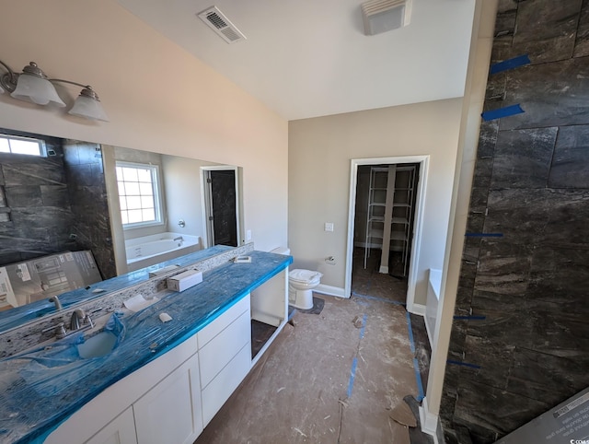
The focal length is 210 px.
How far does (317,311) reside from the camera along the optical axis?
2.74 m

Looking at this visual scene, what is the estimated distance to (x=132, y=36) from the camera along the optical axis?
130 cm

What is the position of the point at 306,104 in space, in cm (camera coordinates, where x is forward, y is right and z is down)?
(250, 14, -143)

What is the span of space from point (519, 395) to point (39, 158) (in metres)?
2.88

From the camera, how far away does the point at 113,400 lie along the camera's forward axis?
2.73 feet

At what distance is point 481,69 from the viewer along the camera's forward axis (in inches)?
41.7

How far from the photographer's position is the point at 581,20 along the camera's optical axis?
2.97 ft

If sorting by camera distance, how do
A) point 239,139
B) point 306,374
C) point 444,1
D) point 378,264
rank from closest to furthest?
point 444,1 < point 306,374 < point 239,139 < point 378,264

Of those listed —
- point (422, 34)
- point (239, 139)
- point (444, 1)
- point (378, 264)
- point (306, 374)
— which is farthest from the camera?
point (378, 264)

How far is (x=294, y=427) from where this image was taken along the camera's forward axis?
1.41 meters

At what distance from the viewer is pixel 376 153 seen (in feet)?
8.73

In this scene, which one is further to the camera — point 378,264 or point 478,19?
point 378,264

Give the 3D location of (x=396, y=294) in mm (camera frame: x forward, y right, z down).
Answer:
(3164, 1568, 1114)

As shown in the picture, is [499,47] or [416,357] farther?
[416,357]

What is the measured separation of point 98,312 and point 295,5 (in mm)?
2143

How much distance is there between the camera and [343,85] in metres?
2.05

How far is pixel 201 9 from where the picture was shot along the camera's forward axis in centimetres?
125

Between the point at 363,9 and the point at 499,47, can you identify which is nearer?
the point at 499,47

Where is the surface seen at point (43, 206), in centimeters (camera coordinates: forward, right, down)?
(108, -131, -8)

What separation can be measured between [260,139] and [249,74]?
744mm

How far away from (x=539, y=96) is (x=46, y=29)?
2.40 meters

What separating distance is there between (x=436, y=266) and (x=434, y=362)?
1587 mm

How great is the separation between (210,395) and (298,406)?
0.67 metres
